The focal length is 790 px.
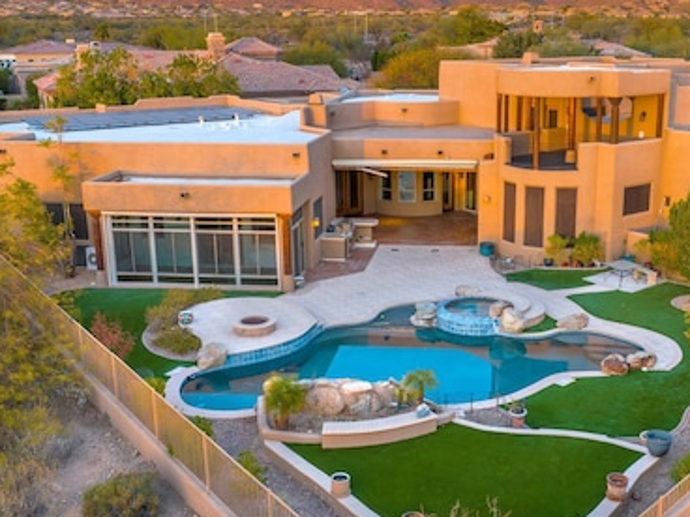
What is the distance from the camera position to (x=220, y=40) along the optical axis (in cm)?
6756

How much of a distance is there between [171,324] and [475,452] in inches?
386

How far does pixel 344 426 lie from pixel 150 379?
521 cm

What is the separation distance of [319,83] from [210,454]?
48497 millimetres

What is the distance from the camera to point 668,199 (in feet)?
89.0

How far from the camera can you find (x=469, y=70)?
32.8m

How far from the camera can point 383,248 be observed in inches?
1141

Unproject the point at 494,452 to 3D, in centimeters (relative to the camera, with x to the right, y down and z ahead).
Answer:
(276, 358, 1445)

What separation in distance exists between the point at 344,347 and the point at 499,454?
23.4 feet

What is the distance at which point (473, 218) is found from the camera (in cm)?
3299

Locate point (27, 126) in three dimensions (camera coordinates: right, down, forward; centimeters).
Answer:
(-1273, -536, 3305)

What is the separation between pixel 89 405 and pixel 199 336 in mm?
4116

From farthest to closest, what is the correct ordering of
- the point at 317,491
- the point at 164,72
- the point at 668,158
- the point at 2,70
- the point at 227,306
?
1. the point at 2,70
2. the point at 164,72
3. the point at 668,158
4. the point at 227,306
5. the point at 317,491

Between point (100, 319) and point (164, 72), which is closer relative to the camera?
point (100, 319)

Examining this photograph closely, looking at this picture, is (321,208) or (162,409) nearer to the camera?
(162,409)

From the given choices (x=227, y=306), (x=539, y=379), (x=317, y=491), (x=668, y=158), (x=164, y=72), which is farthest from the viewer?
(x=164, y=72)

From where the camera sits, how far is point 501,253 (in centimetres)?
2760

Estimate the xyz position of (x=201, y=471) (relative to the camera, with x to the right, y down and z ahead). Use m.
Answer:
(-2.24, 3.36, 12.87)

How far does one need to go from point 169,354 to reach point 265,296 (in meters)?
4.74

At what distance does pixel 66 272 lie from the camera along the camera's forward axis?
2640 cm

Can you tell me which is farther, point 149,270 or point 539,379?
point 149,270

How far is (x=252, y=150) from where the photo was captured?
26486 mm

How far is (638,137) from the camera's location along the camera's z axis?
2774 cm
